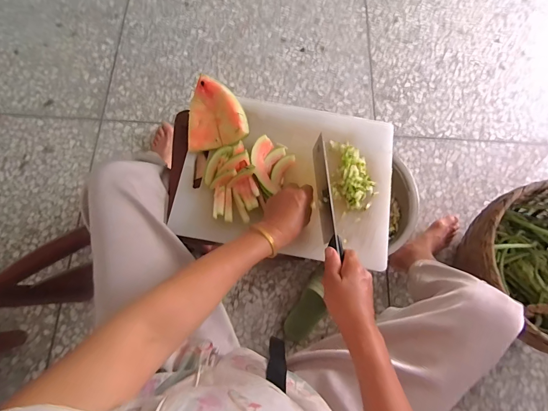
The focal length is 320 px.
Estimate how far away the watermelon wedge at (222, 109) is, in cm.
60.7
